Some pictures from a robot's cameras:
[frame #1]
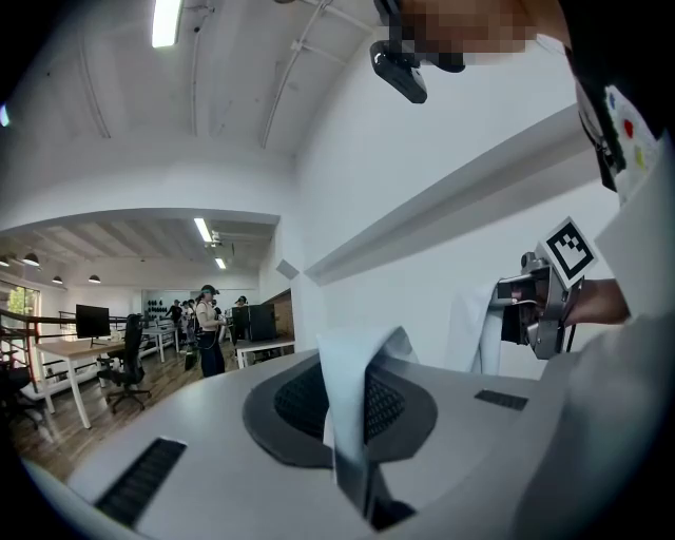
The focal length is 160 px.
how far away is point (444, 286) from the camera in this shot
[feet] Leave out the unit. 2
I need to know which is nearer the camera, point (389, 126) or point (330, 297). point (389, 126)
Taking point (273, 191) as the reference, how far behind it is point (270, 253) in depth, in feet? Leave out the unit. 6
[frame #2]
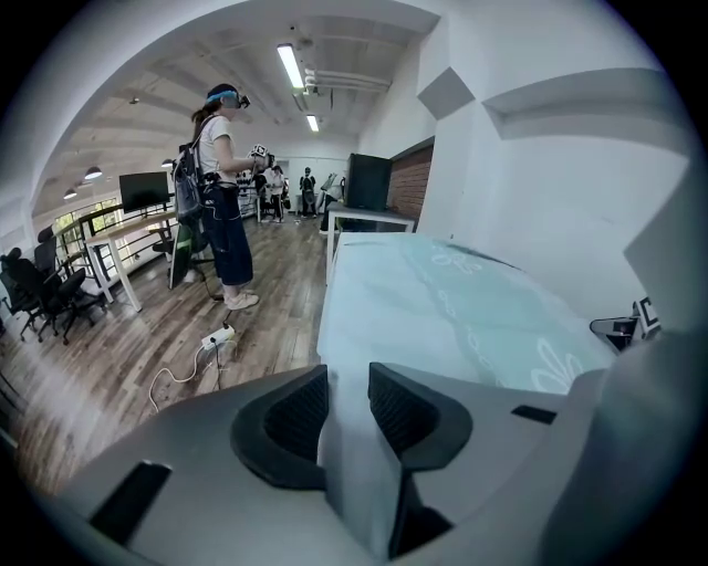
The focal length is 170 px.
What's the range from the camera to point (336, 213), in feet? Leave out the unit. 4
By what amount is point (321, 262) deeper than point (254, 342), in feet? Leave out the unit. 4
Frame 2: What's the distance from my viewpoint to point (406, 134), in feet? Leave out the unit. 4
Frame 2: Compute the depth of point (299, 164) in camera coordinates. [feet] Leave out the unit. 15
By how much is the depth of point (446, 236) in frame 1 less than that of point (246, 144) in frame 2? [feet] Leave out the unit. 11
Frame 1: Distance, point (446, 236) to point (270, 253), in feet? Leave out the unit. 12
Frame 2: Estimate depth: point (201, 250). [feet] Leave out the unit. 5
